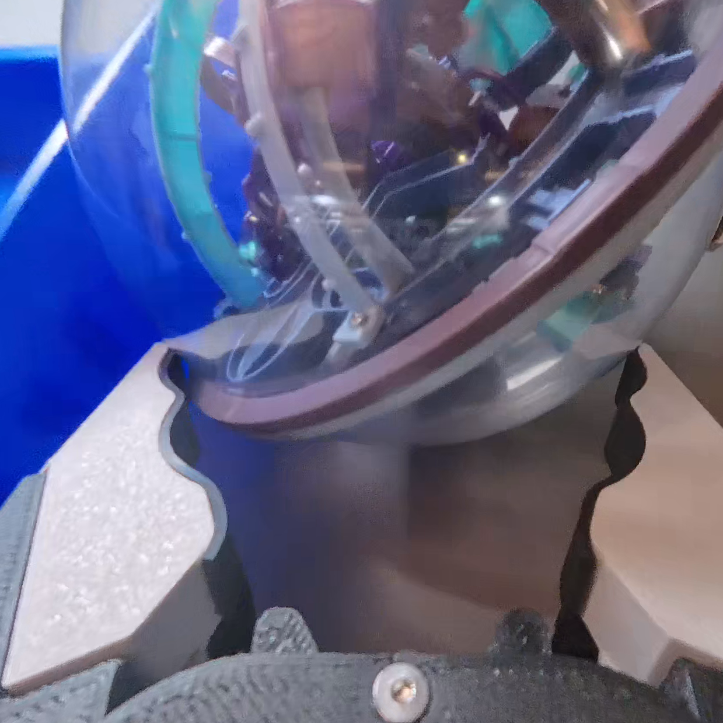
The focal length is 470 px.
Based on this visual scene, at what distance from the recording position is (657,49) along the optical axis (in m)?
0.068

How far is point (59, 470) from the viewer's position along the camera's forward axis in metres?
0.087

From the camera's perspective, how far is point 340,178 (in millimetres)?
78

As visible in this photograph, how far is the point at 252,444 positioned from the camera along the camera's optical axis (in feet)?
0.595

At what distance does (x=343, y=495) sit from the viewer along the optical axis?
166 mm

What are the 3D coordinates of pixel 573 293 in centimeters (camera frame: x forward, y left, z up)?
(6.5, -3.1, 1.0)

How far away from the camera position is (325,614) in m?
0.147

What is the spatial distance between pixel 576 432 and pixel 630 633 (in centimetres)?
11.6

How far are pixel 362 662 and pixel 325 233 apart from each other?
0.061m

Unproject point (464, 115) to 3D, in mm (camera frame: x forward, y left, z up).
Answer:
(77, -18, 41)

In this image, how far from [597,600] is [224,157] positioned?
0.305ft

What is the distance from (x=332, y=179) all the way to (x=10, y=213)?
70mm

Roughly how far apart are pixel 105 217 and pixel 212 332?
31mm

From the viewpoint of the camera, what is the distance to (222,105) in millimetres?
82

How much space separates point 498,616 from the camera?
0.456 ft

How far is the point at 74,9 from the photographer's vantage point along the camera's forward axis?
91 millimetres

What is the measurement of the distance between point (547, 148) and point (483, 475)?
119 millimetres

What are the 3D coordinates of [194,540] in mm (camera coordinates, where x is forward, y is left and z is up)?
(72, 24, -27)
